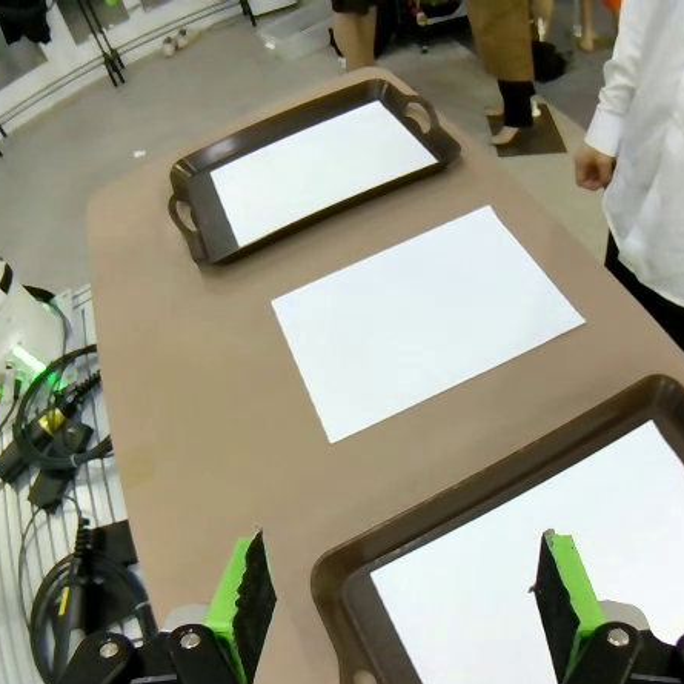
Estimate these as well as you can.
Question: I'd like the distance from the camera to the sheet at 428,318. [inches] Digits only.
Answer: 23.6

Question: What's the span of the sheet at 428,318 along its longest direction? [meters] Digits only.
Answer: 0.292

